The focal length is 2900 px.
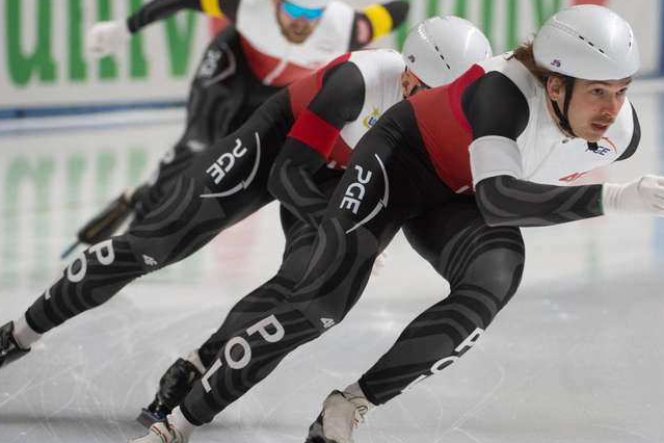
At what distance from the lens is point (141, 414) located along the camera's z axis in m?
7.82

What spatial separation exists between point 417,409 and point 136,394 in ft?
2.83

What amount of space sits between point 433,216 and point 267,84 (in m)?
5.35

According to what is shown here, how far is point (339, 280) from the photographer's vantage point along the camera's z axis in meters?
6.84

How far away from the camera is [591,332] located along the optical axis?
32.9ft

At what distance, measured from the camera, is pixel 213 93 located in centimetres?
1259

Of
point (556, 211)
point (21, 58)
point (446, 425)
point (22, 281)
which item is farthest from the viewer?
point (21, 58)

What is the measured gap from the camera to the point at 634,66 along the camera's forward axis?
22.1 feet

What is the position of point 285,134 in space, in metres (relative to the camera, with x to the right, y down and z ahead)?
(-0.13, -0.25, 8.31)

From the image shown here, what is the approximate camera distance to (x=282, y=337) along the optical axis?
668 centimetres

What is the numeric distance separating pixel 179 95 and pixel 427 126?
1860 centimetres

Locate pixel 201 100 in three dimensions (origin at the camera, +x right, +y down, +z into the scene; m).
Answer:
(-0.57, -0.52, 12.58)

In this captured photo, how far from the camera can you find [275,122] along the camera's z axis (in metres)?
8.31

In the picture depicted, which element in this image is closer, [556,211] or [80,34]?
[556,211]

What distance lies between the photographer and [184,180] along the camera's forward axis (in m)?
7.96

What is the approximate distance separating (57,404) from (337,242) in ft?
5.01

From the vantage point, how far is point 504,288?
6664 mm

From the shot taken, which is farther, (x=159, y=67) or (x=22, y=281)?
(x=159, y=67)

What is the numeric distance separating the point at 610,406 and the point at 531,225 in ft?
5.47

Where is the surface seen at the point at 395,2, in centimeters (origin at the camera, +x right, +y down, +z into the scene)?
(28, -97, 1287)

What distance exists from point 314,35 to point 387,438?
4.84 m

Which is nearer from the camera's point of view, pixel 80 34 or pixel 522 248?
pixel 522 248

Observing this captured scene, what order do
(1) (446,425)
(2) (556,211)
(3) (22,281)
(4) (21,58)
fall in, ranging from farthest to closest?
1. (4) (21,58)
2. (3) (22,281)
3. (1) (446,425)
4. (2) (556,211)
